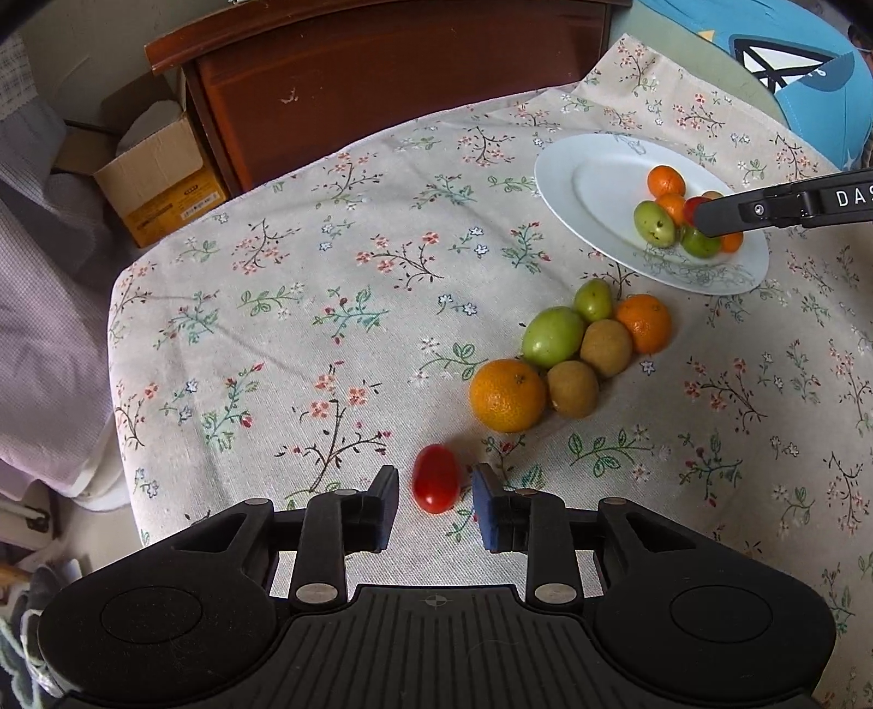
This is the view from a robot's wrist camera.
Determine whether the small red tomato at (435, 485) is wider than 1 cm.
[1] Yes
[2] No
[1] Yes
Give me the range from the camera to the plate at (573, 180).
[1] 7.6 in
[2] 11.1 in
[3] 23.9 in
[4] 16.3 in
[2] 11.1 in
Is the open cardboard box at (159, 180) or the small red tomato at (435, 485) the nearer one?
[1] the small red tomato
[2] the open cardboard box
[1] the small red tomato
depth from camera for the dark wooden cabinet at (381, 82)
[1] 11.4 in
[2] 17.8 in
[1] 11.4 in
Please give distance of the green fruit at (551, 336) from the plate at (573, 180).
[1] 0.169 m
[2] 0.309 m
[1] 0.169 m
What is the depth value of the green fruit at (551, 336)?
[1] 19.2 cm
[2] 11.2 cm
[1] 19.2 cm
